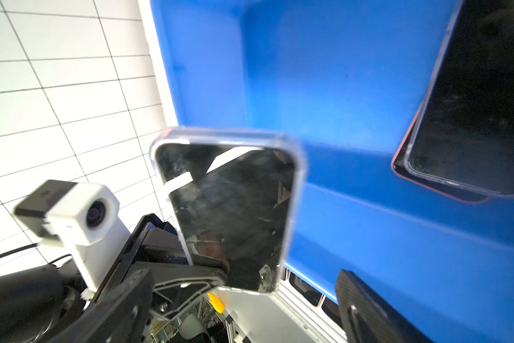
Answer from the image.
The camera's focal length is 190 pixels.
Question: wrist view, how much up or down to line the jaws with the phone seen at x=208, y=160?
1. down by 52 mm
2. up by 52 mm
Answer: 2.

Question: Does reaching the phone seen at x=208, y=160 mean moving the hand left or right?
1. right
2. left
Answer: 2.

